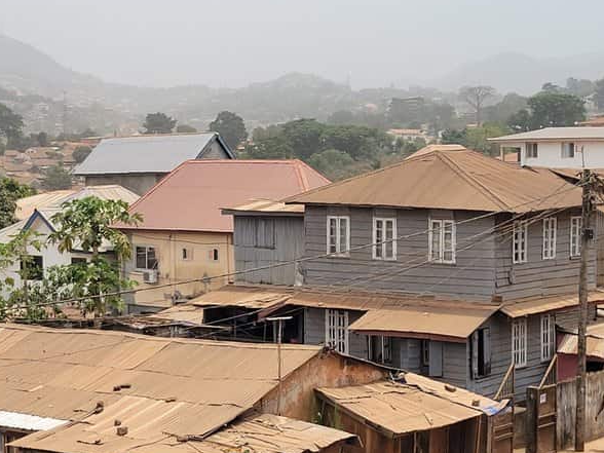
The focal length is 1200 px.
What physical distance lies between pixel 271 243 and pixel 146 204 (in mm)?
16506

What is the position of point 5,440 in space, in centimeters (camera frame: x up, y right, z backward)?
(-400, -554, -2220)

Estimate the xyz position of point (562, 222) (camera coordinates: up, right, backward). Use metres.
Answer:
(0.12, 7.23, -33.99)

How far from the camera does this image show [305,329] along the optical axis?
3487 centimetres

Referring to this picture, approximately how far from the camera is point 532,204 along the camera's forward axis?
32301 mm

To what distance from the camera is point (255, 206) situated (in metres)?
40.1

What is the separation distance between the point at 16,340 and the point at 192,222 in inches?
1015

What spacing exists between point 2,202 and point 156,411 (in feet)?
169

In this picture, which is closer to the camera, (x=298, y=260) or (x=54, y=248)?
(x=298, y=260)

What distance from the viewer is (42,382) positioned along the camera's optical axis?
940 inches

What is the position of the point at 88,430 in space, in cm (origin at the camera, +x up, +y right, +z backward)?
(-357, -371, -2078)

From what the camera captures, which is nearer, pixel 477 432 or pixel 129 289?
pixel 477 432

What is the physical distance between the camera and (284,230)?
39.1 metres

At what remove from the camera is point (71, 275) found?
138ft

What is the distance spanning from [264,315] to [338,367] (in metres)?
11.4

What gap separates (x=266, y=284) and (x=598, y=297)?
34.1 ft

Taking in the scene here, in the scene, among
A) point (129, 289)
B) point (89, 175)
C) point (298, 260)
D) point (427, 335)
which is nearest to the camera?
point (427, 335)

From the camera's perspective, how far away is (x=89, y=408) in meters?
22.1

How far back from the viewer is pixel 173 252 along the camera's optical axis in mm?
52705

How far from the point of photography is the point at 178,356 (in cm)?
2440

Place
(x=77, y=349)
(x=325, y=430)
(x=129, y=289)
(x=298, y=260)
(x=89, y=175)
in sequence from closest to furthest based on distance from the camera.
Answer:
1. (x=325, y=430)
2. (x=77, y=349)
3. (x=298, y=260)
4. (x=129, y=289)
5. (x=89, y=175)

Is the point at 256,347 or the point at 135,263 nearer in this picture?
the point at 256,347

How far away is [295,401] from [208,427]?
296 cm
